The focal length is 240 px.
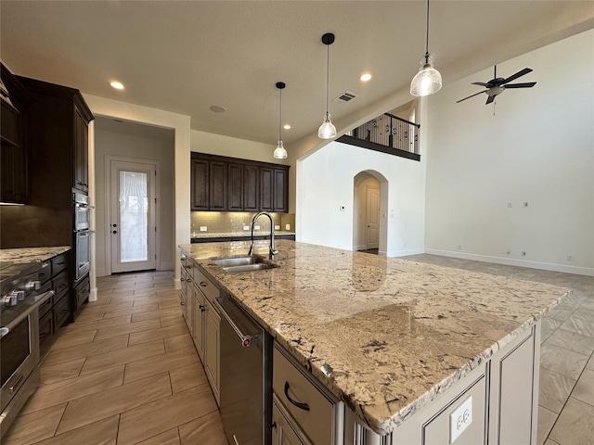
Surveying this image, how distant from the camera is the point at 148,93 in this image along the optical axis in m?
3.22

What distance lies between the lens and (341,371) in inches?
21.1

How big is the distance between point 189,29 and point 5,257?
8.17 ft

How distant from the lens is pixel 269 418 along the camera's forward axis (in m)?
0.84

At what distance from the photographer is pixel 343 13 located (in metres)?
1.95

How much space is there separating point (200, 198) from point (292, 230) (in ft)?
6.67

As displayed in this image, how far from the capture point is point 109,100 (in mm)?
3430

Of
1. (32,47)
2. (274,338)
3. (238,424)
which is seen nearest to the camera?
(274,338)

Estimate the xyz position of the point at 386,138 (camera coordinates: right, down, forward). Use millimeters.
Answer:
(2673, -2507, 7164)

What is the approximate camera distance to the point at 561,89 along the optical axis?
545 cm

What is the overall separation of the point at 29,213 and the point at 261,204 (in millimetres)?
3393

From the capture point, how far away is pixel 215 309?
1.39 meters

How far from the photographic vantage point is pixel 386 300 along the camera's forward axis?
0.99 m

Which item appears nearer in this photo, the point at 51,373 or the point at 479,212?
the point at 51,373

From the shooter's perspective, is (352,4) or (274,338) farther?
(352,4)

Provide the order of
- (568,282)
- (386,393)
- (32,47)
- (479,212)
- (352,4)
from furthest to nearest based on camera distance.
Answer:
(479,212) → (568,282) → (32,47) → (352,4) → (386,393)

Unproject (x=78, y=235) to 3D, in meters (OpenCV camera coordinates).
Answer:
(-2.53, 0.14, 2.78)

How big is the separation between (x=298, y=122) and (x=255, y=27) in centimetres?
219

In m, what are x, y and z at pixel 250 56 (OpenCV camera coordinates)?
(-0.48, -1.72, 2.48)

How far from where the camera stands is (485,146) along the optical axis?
21.5 ft

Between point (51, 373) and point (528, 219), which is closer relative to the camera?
point (51, 373)

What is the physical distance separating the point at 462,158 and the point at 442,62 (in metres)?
5.67

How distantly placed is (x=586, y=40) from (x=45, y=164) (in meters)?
9.90
